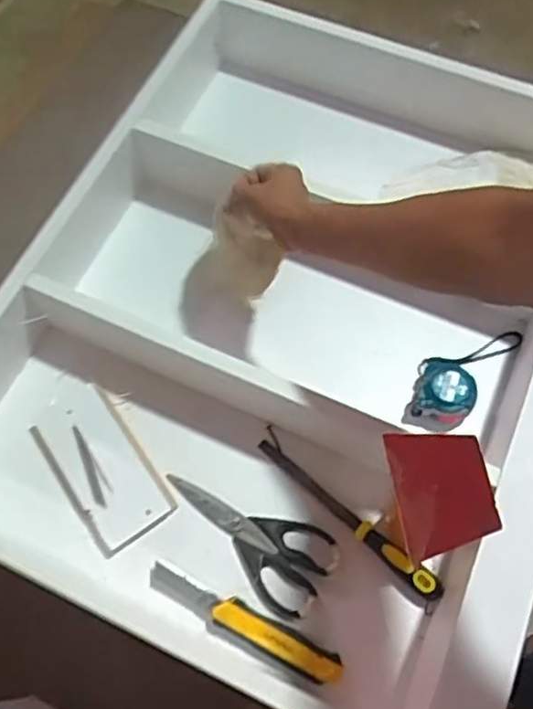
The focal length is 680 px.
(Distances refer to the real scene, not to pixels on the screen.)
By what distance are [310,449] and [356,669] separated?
233mm

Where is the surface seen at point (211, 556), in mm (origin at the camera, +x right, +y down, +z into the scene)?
(-61, 224, 761)

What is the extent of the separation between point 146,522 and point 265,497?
0.14m

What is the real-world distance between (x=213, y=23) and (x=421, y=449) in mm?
654

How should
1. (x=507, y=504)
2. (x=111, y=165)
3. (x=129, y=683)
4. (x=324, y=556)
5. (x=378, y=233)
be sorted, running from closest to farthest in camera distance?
(x=378, y=233)
(x=507, y=504)
(x=324, y=556)
(x=111, y=165)
(x=129, y=683)

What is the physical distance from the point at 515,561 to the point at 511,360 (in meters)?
0.29

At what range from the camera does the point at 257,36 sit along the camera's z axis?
101.0 cm

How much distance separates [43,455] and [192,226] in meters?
0.36

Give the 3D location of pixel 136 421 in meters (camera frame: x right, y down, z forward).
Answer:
(-0.159, 0.082, 0.829)

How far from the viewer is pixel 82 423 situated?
815mm

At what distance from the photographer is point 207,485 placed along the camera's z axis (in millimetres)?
796

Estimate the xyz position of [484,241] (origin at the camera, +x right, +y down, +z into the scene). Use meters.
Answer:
(0.155, -0.081, 0.482)

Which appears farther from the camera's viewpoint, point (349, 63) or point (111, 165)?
point (349, 63)

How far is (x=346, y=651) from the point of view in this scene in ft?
2.36

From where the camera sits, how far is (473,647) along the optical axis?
0.63 m

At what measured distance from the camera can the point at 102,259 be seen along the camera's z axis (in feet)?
2.87

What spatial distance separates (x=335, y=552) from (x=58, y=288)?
1.431 ft

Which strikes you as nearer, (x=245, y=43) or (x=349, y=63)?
(x=245, y=43)

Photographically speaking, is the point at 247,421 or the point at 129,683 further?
the point at 129,683

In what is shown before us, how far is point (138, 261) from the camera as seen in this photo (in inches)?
35.42

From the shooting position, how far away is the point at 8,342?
794 mm

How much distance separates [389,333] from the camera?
2.799 feet

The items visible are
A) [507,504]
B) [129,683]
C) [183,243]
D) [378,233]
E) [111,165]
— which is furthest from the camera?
[129,683]
